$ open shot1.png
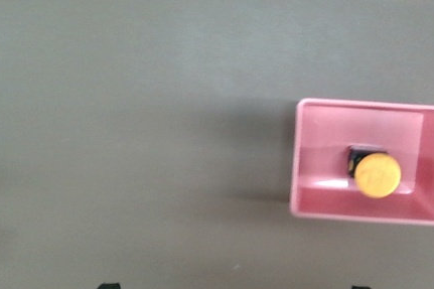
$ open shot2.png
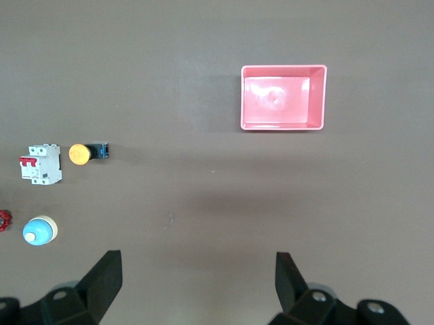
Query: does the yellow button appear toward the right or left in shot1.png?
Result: right
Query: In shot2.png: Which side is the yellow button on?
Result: left
